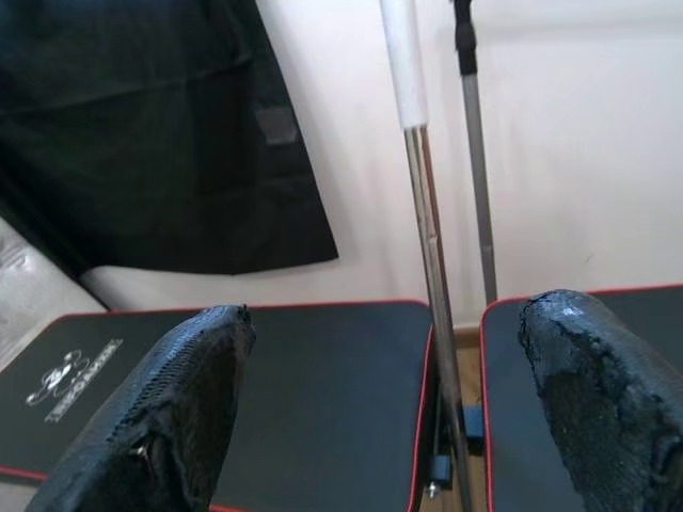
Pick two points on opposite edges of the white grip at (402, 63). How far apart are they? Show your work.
Real span ~ 2.2 cm
Endpoints: (391, 65), (421, 60)
Span in the image = sqrt((421 - 391)**2 + (65 - 60)**2) = 30 px
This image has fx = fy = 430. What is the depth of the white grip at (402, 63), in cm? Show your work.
Distance from the camera = focal length * real span / span in the image = 430 * 2.2 / 30 = 31.5 cm
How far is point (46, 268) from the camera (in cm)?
88.9
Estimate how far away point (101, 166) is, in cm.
78.1
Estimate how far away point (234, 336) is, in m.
0.090
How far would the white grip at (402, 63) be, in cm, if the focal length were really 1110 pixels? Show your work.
Distance from the camera = focal length * real span / span in the image = 1110 * 2.2 / 30 = 81.4 cm
